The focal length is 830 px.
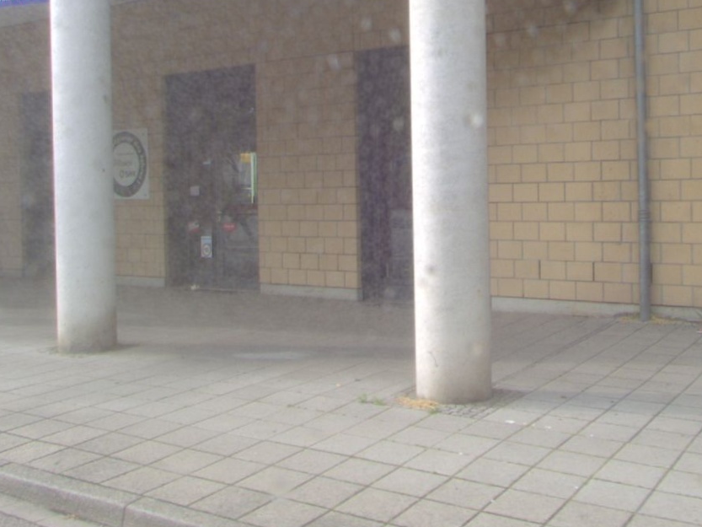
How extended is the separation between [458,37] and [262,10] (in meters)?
6.30

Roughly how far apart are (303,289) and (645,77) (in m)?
4.98

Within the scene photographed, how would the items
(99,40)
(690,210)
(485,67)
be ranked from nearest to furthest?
(485,67) → (99,40) → (690,210)

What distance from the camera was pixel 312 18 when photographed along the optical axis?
10350 mm

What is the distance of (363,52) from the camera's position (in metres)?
10.2

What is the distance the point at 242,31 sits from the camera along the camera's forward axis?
11.1 m

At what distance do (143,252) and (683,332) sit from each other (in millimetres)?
7845

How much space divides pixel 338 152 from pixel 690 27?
440 cm

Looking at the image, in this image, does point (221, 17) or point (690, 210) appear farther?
point (221, 17)

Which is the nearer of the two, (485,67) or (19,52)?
(485,67)

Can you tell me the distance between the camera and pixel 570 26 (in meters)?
8.40

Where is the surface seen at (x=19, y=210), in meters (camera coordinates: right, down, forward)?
(-5.49, -0.88, 14.17)

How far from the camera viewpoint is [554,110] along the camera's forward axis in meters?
8.59

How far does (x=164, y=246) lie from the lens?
482 inches

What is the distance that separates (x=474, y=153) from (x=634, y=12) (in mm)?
3912

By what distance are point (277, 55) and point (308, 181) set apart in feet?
5.44

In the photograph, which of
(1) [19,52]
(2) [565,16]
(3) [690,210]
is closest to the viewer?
(3) [690,210]

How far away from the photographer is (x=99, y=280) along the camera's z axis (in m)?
7.48

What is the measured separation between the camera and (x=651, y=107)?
7.99 metres

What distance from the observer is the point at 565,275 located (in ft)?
28.5

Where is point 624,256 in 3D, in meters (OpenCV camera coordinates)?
(2.80, -0.06, 8.31)

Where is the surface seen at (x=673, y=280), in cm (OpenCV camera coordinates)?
(320, 16, 802)

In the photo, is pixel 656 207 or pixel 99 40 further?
pixel 656 207
